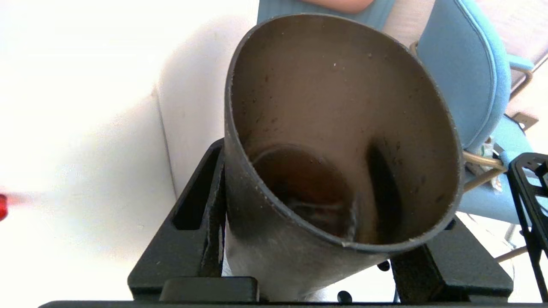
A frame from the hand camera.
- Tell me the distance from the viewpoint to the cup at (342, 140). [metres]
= 0.108
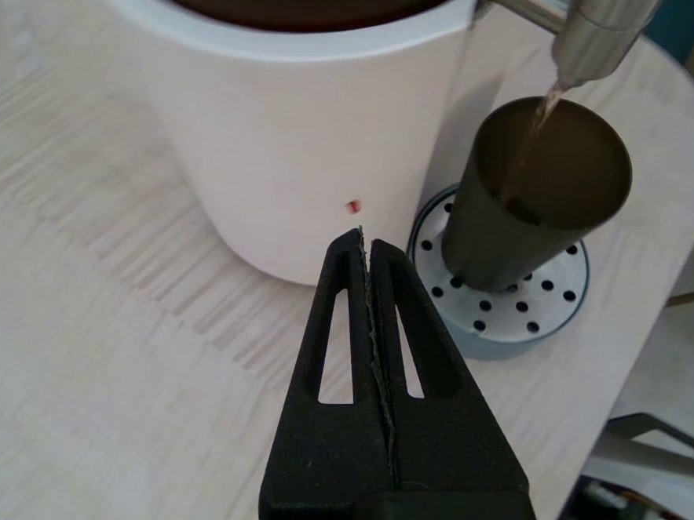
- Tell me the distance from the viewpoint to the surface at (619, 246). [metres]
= 0.409
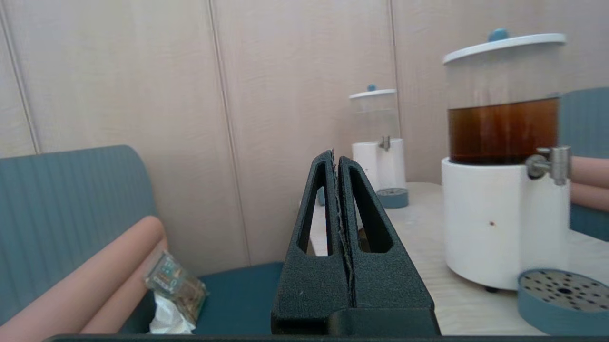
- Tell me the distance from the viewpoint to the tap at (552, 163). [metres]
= 0.456
